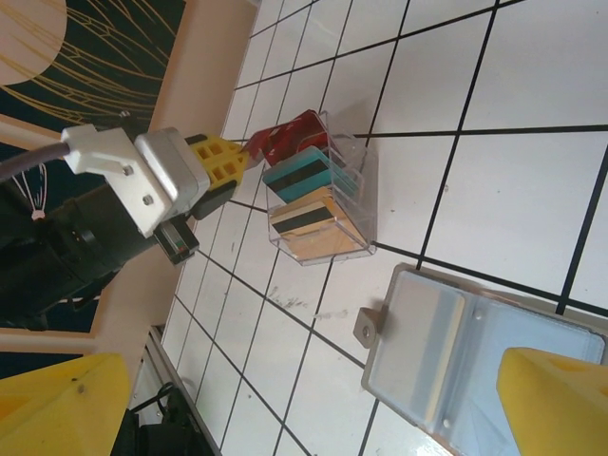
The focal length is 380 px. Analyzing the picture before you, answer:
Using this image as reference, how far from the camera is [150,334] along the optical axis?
761 millimetres

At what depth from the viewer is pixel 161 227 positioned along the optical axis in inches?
9.72

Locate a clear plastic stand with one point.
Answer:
(319,205)

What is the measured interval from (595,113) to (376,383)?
22.8cm

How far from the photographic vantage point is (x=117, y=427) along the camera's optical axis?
3.54 inches

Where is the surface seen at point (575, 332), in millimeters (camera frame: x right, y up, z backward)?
(141, -53, -193)

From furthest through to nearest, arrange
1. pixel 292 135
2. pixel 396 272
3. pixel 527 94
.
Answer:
pixel 292 135 → pixel 396 272 → pixel 527 94

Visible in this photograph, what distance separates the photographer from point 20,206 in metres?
0.23

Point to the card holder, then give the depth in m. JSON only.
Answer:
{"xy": [475, 352], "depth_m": 0.231}

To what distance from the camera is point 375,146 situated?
14.02 inches

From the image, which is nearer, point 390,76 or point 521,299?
point 521,299

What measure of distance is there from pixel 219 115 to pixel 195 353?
0.44 metres

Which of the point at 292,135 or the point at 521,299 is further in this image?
the point at 292,135

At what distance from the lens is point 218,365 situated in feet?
1.67

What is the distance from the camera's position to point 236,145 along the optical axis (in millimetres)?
304

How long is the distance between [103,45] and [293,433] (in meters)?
0.67

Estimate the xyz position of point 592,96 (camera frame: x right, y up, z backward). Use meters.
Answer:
(0.169, 0.079, -0.218)

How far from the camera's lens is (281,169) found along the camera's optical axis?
0.35m
